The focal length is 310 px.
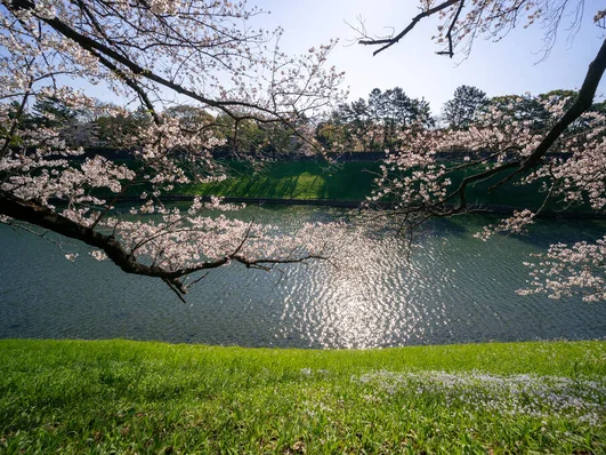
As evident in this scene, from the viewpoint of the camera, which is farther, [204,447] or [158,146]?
[158,146]

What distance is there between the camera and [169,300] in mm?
15622

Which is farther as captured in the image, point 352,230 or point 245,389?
point 352,230

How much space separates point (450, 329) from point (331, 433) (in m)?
12.1

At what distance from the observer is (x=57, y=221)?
4247 mm

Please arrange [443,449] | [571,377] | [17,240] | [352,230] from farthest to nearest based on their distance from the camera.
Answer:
1. [17,240]
2. [352,230]
3. [571,377]
4. [443,449]

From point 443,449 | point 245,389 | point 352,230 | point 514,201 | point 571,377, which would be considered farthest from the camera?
point 514,201

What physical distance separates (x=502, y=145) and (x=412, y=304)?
1131cm

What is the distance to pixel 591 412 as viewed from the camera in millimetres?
3657

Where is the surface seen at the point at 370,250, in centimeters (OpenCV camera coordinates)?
(489, 169, 2199)

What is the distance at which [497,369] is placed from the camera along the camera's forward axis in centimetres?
738

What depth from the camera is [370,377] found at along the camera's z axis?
590 cm

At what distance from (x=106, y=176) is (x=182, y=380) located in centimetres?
627

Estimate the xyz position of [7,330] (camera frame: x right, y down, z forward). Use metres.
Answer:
(-11.71, 4.11, 12.79)

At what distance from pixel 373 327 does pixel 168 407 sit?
1148 centimetres

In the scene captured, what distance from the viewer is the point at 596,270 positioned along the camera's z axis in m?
17.8

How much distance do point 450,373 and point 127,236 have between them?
30.0 ft

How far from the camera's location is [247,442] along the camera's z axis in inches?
117

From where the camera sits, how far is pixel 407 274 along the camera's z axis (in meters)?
18.8

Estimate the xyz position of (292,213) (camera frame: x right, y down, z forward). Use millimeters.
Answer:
(-1114, -1649, 35804)

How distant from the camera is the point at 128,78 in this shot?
4951 mm

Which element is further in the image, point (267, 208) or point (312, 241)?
point (267, 208)

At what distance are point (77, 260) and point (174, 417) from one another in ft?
69.8
